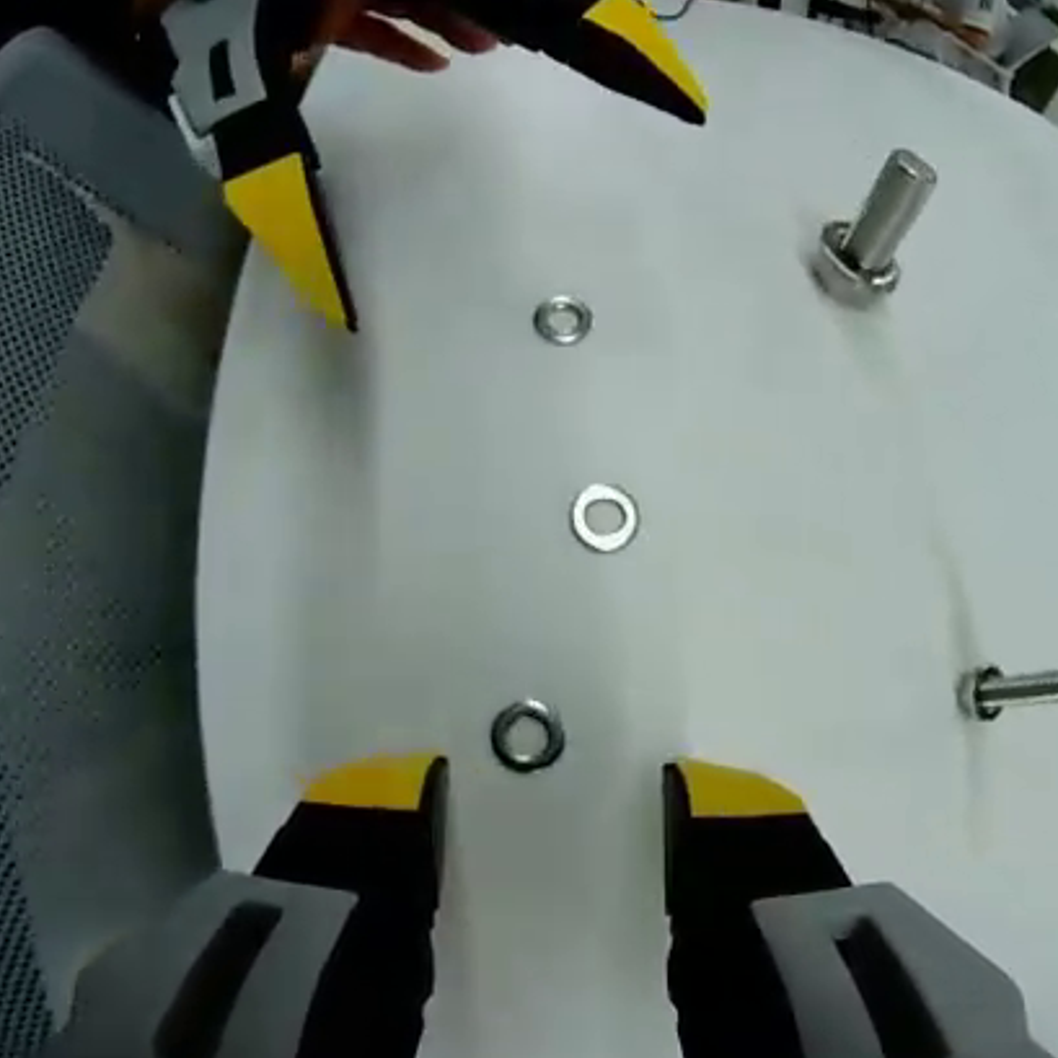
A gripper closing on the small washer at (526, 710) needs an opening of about 1.9 centimeters.
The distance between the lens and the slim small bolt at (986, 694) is 12.3 centimeters.
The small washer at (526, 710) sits 13.8 centimeters from the camera.
